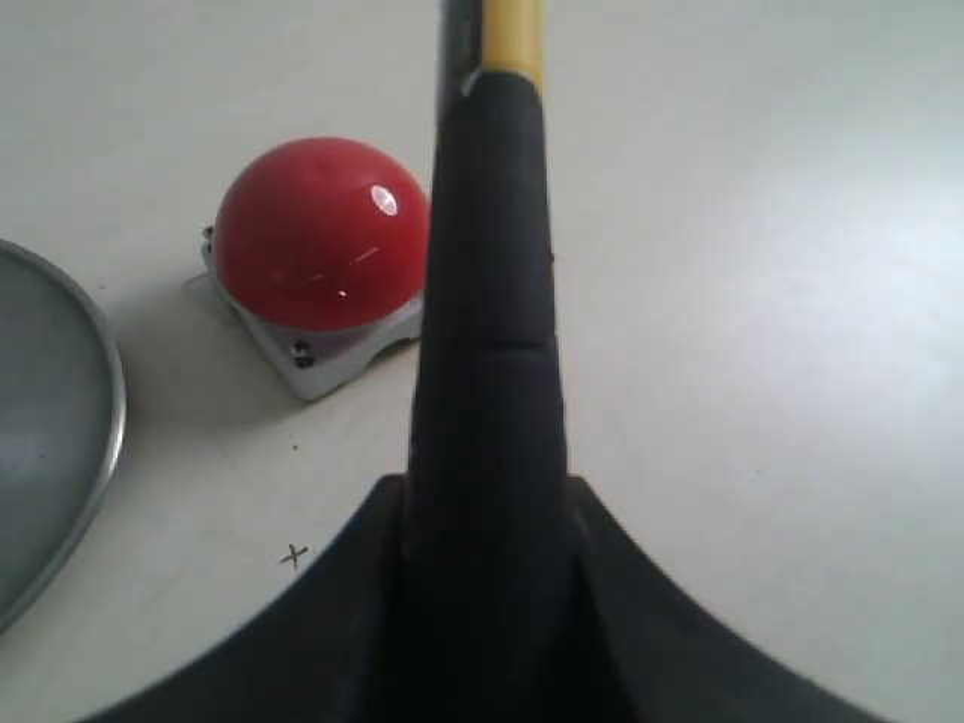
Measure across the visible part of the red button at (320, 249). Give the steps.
Real size ≈ 7.7 cm
Opposite edges: (320, 139), (320, 330)
Size in the image = 330 - 139 = 191 px
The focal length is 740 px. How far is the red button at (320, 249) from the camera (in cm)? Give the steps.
Distance = focal length × real size / size in the image = 740 × 7.7 / 191 = 29.8 cm
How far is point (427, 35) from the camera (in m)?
0.470
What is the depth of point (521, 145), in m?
0.106
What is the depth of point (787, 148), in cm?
45.4
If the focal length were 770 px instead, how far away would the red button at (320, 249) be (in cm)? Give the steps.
Distance = focal length × real size / size in the image = 770 × 7.7 / 191 = 31.0 cm
